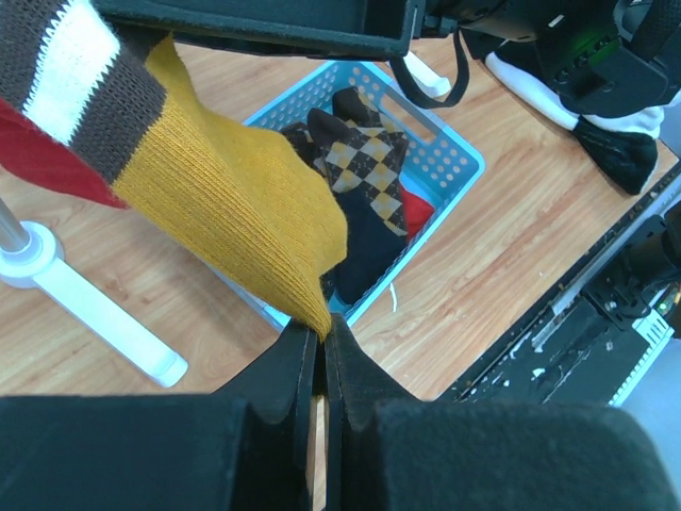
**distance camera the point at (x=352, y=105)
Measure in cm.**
I'd say 49.5 cm.

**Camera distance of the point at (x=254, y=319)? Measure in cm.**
Around 46.2 cm.

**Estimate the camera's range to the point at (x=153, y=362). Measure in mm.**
That's 399 mm.

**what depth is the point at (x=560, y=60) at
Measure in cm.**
About 22.2 cm.

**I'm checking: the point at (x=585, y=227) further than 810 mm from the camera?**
No.

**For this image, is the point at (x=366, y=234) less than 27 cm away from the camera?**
No.

